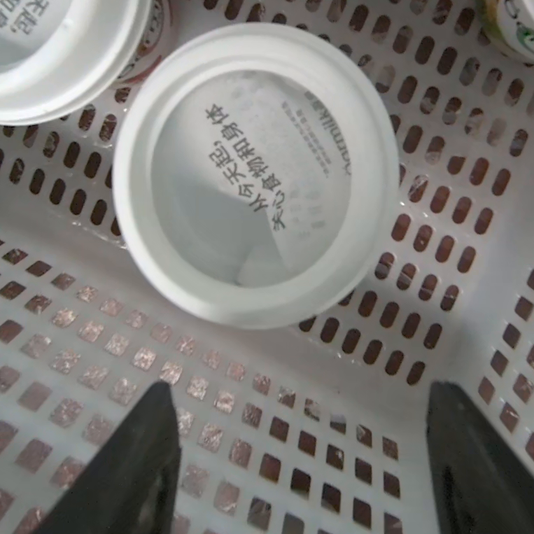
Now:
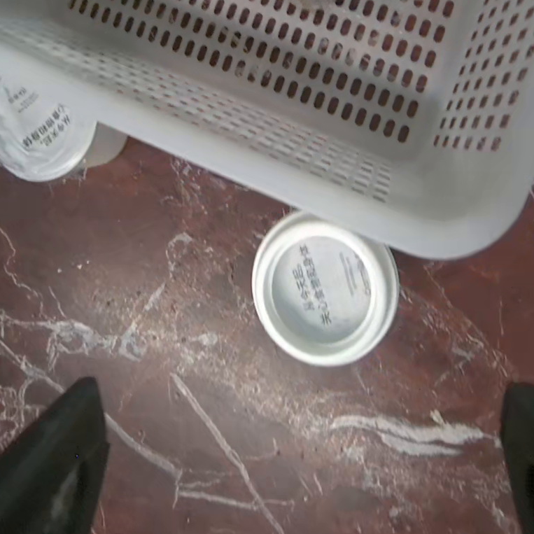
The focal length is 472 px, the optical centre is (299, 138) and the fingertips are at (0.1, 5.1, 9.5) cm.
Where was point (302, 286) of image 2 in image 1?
out of view
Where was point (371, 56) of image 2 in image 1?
[374, 246]
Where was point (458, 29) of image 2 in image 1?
[518, 217]
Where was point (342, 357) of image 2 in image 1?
out of view
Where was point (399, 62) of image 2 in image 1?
[417, 261]
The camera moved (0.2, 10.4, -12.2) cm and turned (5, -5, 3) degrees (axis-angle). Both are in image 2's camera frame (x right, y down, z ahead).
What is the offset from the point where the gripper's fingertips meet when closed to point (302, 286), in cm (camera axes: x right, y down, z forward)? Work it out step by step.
In image 1: out of view, so can't triangulate
Depth by eye ≈ 24.0 cm
Right of the camera ≈ 0.2 cm
Down from the camera ≈ 7.0 cm
Offset = (right, down, depth) − fingertips = (0.2, 7.0, 24.0) − (0.1, 5.1, 9.5) = (0.1, 1.9, 14.5) cm
Is that point where the fingertips would close? no
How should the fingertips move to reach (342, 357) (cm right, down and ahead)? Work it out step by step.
In image 1: out of view, so can't triangulate
Depth by eye ≈ 22.2 cm
Right of the camera ≈ 2.0 cm
Down from the camera ≈ 9.6 cm
Offset = (right, down, depth) − fingertips = (2.0, 9.6, 22.2) − (0.1, 5.1, 9.5) = (1.9, 4.5, 12.7) cm
Is that point where the fingertips would close? no
